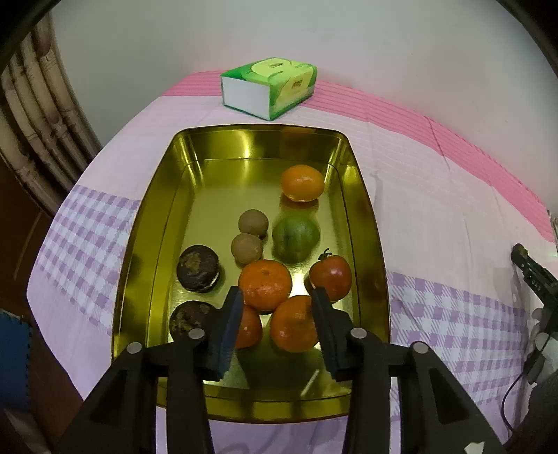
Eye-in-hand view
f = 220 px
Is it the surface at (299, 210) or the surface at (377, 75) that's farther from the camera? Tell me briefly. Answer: Looks like the surface at (377, 75).
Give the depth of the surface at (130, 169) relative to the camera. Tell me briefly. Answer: Maybe 8.9 in.
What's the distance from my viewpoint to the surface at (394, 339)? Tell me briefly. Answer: Roughly 5.9 in.
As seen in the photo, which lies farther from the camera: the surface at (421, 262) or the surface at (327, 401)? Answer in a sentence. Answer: The surface at (421, 262), it's more distant.
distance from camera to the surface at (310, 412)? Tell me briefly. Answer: Roughly 4.8 in.
